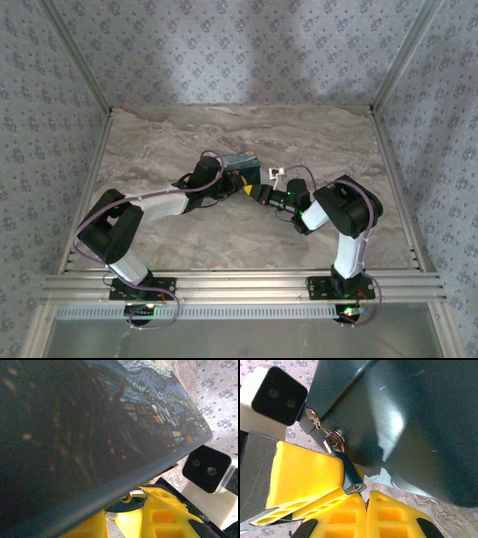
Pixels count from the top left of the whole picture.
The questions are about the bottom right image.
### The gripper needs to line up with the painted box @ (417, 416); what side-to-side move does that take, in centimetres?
right by 1.6 centimetres

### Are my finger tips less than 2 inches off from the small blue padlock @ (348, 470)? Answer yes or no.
yes

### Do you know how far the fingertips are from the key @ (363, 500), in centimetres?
1.3 centimetres

